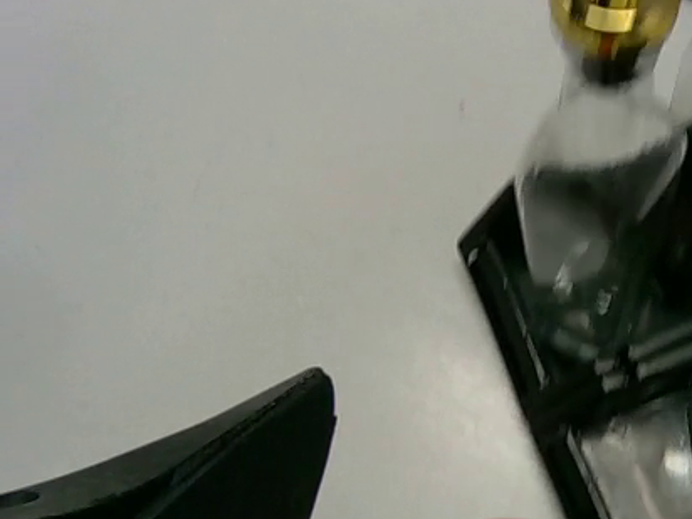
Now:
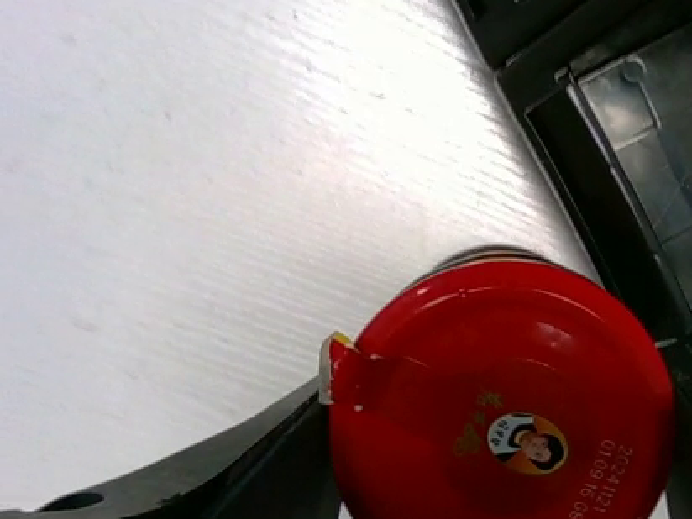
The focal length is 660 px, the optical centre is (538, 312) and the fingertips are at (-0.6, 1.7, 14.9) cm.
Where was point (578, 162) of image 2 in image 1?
[572, 482]
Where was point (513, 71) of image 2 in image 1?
[538, 422]
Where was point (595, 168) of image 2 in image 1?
[581, 490]
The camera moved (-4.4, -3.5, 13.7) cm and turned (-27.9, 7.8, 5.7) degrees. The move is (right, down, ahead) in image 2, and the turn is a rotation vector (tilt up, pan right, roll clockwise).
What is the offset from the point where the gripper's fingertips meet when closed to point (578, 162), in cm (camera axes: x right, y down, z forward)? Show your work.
In image 1: (572, 482)
Lens distortion: small
With the camera's turn undone = (572, 482) rotated by (27.9, -7.8, -5.7) degrees = (481, 154)
Parallax in x = 481 − 578 = -97 px
Pixels from centre = 481 − 538 = -57 px
Depth = (focal length × move right − pixels from centre × move ahead) ÷ parallax = (660 × (-4.4) − (-57) × 13.7) ÷ (-97) = (-2904 − (-780.9)) ÷ (-97) = -2123.1 ÷ (-97) = 21.9 cm
Right of the camera = (x − centre x) × depth ÷ focal length = (578 − 538) × 21.9 ÷ 660 = 1.3 cm
Down from the camera = (y − centre y) × depth ÷ focal length = (162 − 312) × 21.9 ÷ 660 = -5.0 cm
Offset = (right, down, depth) − fingertips = (1.3, -5.0, 21.9) − (-0.6, 1.7, 14.9) = (1.9, -6.7, 7.0) cm
Would the fingertips close on that exact spot? no
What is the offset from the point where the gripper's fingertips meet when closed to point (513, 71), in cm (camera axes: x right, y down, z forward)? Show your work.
In image 1: (538, 422)
Lens distortion: small
With the camera's turn undone = (538, 422) rotated by (27.9, -7.8, -5.7) degrees = (439, 96)
Parallax in x = 439 − 513 = -74 px
Pixels from centre = 439 − 538 = -99 px
Depth = (focal length × move right − pixels from centre × move ahead) ÷ parallax = (660 × (-4.4) − (-99) × 13.7) ÷ (-74) = (-2904 − (-1356.3)) ÷ (-74) = -1547.7 ÷ (-74) = 20.9 cm
Right of the camera = (x − centre x) × depth ÷ focal length = (513 − 538) × 20.9 ÷ 660 = -0.8 cm
Down from the camera = (y − centre y) × depth ÷ focal length = (71 − 312) × 20.9 ÷ 660 = -7.6 cm
Offset = (right, down, depth) − fingertips = (-0.8, -7.6, 20.9) − (-0.6, 1.7, 14.9) = (-0.2, -9.3, 6.0) cm
Would the fingertips close on that exact spot? no
